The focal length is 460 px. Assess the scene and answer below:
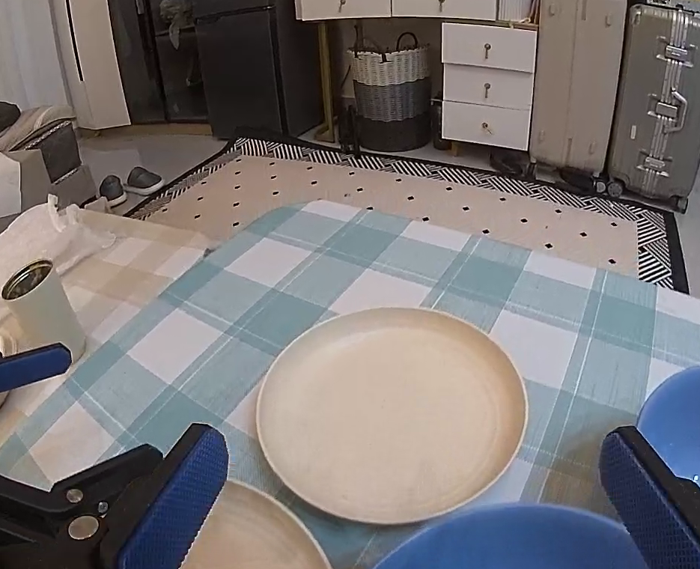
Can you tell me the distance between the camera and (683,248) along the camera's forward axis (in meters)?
1.400

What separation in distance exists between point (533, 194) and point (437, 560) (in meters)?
1.792

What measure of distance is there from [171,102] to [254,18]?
1179 mm

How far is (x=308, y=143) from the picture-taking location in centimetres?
234.4

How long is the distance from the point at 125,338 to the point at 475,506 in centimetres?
41.2

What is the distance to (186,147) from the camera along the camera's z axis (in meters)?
2.600

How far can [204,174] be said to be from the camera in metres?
2.208

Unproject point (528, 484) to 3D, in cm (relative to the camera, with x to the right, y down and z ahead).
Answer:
(13.1, 15.1, 30.3)

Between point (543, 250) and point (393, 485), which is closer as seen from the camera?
point (393, 485)

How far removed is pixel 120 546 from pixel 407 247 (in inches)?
20.76

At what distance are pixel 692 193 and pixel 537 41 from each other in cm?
107.3

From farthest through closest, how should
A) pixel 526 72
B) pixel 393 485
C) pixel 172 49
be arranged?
1. pixel 172 49
2. pixel 526 72
3. pixel 393 485

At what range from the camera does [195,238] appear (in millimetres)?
834

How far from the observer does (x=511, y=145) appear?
187.6 cm

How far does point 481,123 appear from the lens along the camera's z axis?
189.2cm

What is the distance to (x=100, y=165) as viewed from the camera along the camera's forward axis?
2.637 meters

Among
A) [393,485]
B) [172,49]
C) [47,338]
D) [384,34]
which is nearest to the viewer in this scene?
[393,485]

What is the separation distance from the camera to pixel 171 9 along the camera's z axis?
248.9 centimetres

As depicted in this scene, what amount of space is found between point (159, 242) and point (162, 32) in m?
2.613

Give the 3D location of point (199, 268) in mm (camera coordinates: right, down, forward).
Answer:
(-198, -22, 581)

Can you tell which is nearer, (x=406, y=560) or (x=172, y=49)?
(x=406, y=560)

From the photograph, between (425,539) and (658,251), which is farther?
(658,251)

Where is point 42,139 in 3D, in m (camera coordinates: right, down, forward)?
(-1.272, -0.591, 1.494)
